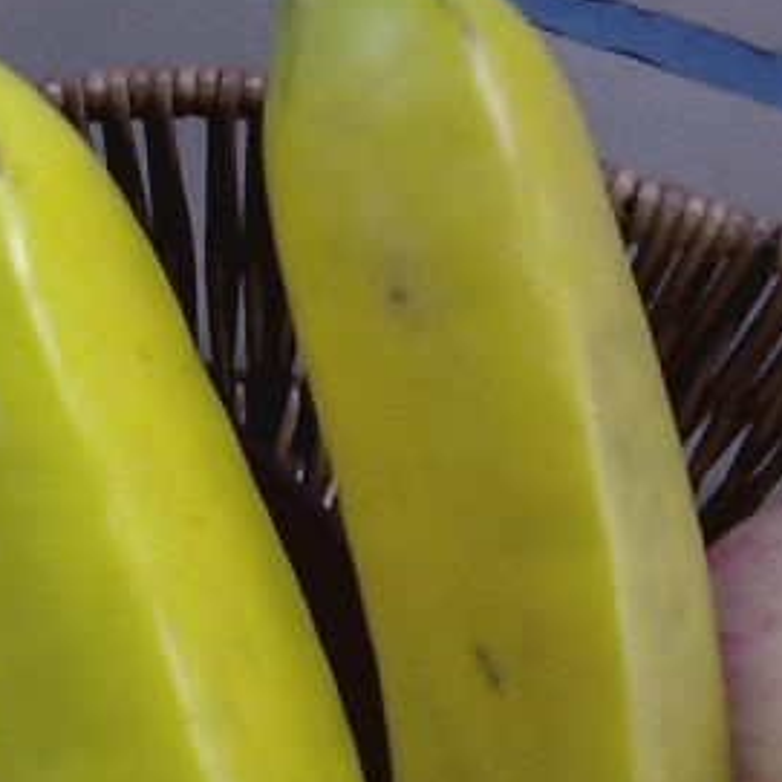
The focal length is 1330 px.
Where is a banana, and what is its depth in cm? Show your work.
Position in the image: (471, 324)
Edges: (366, 597), (703, 549)
Size in pixels = sqrt((703 - 366)^2 + (597 - 549)^2) = 340 px
True size: about 3.3 cm
Depth = focal length * true size / size in pixels = 1330 * 3.3 / 340 = 12.9 cm
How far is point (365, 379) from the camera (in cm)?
12.9
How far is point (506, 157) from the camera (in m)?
0.120
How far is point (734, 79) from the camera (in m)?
0.234
